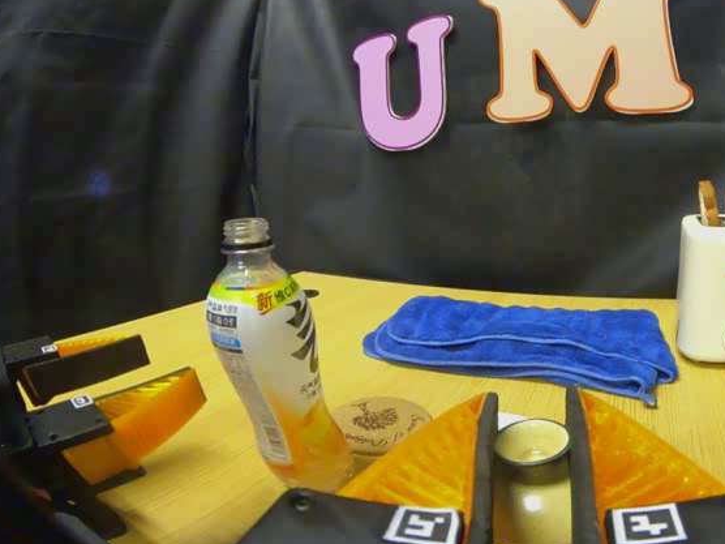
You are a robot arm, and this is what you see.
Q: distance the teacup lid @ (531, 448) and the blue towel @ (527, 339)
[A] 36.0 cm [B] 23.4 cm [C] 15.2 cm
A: [A]
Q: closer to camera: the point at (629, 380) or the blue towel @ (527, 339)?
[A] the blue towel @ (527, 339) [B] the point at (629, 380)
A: [B]
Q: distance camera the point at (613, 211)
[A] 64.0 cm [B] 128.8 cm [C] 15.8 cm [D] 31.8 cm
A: [A]
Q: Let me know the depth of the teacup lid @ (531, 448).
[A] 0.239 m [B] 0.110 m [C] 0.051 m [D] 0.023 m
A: [B]
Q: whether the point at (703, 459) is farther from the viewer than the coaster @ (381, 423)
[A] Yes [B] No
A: [B]
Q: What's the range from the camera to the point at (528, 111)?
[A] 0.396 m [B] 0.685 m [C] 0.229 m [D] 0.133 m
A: [B]
